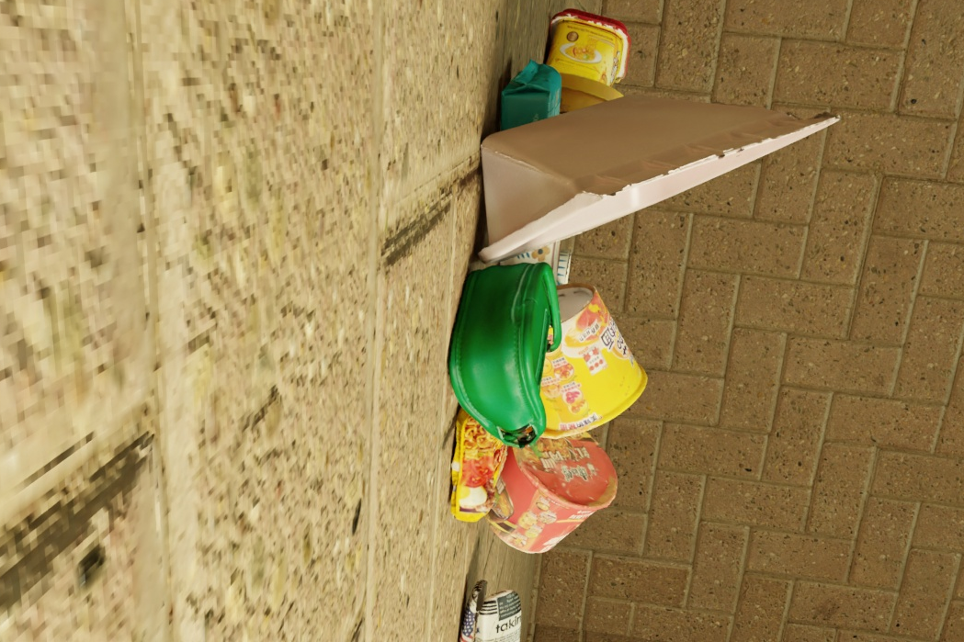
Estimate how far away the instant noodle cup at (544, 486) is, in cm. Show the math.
Endpoints: (495, 494), (616, 494)
Physical span: about 13.8 cm
Apparent span = 616 - 495 = 121 px
Focal length: about 840 px
Depth = focal length * physical span / apparent span = 840 * 13.8 / 121 = 95.8 cm
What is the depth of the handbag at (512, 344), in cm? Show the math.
Endpoints: (539, 262), (506, 445)
Physical span: about 15.1 cm
Apparent span = sqrt((539 - 506)^2 + (445 - 262)^2) = 186 px
Depth = focal length * physical span / apparent span = 840 * 15.1 / 186 = 68.2 cm
